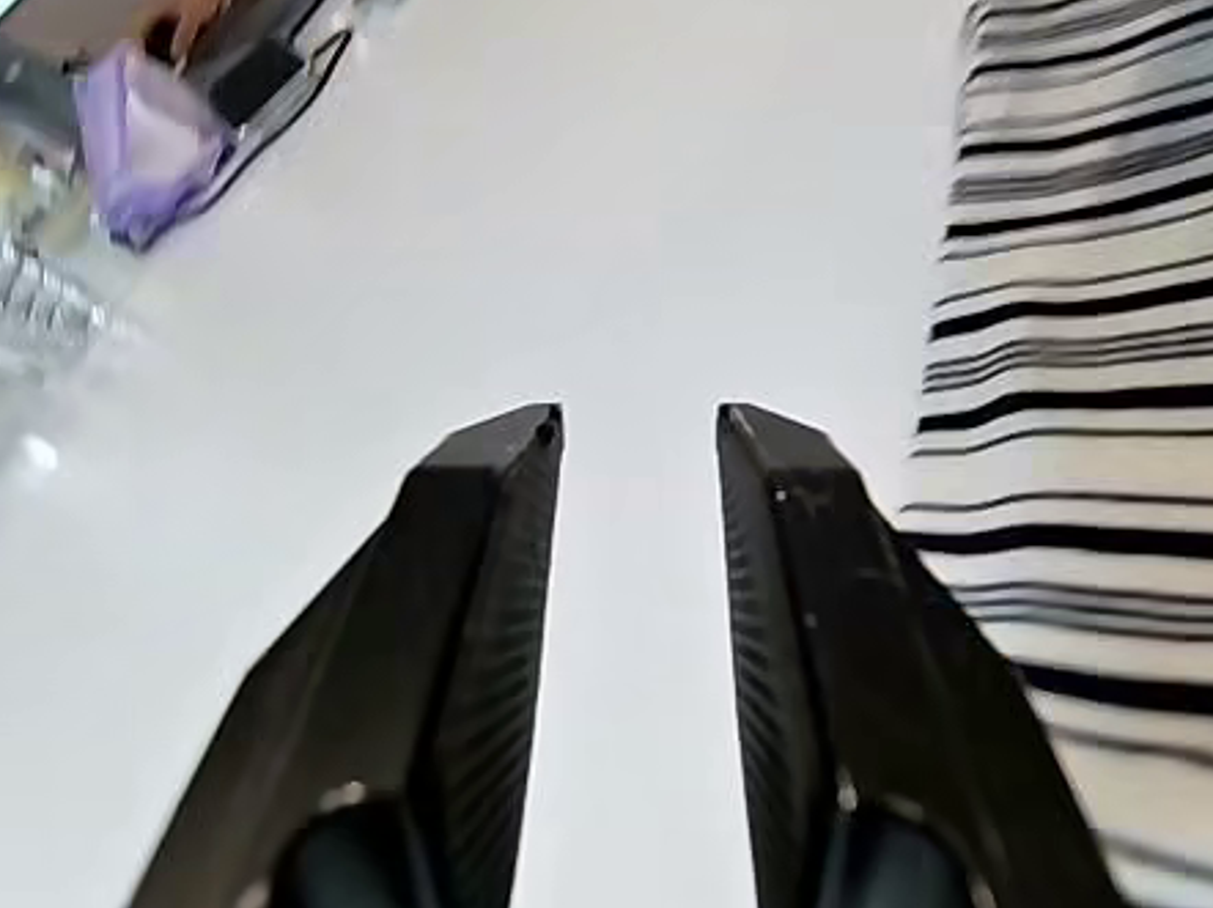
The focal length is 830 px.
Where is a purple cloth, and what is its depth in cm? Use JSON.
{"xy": [152, 130], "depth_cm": 60.5}
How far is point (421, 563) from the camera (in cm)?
6.6
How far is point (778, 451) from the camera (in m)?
0.08
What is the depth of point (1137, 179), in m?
0.18
